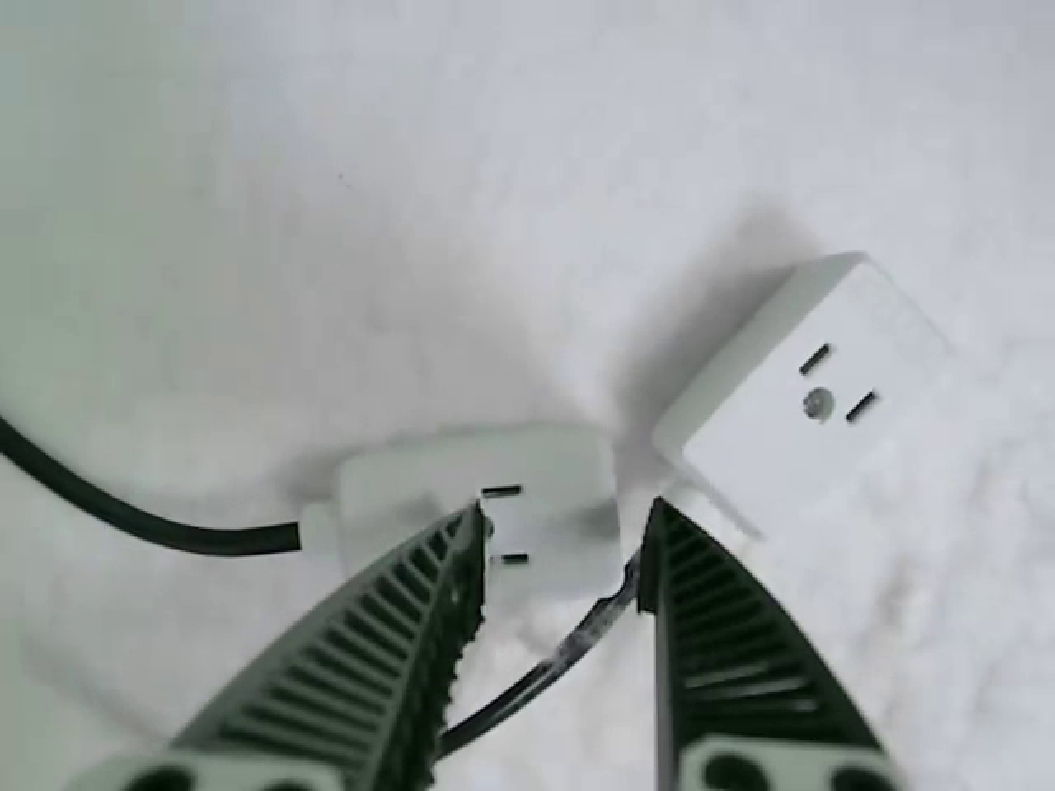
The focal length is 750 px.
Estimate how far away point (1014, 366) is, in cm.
14.5
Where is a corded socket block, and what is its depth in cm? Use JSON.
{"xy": [808, 388], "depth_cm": 12.4}
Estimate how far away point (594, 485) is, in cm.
12.4
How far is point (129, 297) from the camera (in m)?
0.134
